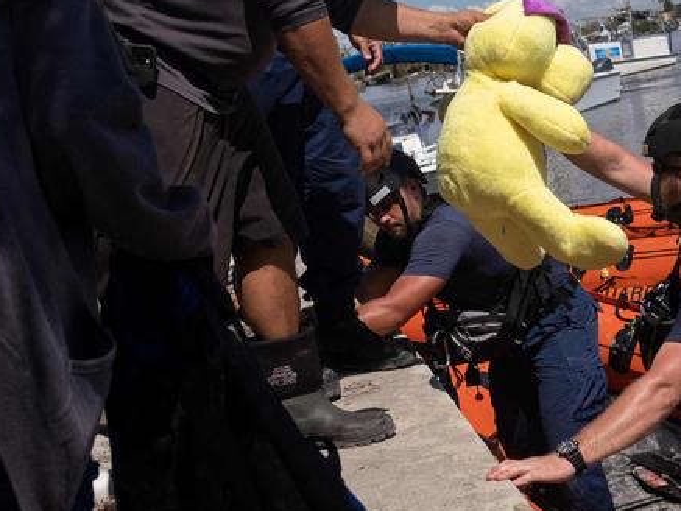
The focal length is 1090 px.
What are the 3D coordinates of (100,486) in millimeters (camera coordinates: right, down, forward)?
(-684, 660, 3347)

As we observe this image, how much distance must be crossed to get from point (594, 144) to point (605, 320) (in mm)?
4726

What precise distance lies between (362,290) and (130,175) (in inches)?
176

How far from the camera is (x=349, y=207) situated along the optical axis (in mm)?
4567

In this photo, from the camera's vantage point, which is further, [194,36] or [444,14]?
[444,14]

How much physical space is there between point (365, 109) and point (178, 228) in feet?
3.49

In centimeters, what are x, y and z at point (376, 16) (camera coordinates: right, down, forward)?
(11, -76, 343)

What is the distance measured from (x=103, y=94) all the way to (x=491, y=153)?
1521 mm

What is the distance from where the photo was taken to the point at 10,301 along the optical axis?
1.43m

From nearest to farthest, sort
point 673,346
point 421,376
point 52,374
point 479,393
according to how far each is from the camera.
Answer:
point 52,374
point 673,346
point 421,376
point 479,393

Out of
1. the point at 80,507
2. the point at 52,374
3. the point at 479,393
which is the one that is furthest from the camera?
the point at 479,393

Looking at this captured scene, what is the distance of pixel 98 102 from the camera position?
154 cm

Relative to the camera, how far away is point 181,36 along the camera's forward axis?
103 inches

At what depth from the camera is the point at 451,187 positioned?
3.01 meters

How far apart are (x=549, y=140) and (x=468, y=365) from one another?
2.68m

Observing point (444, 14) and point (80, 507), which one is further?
point (444, 14)

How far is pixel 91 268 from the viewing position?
166cm

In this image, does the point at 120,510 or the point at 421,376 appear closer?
the point at 120,510

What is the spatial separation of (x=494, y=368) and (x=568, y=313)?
0.49 m

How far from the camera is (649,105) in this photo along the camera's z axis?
138 ft

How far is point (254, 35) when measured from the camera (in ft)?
9.04

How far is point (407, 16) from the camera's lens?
11.0ft

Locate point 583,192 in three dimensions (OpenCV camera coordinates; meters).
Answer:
(5.04, -1.30, 22.34)
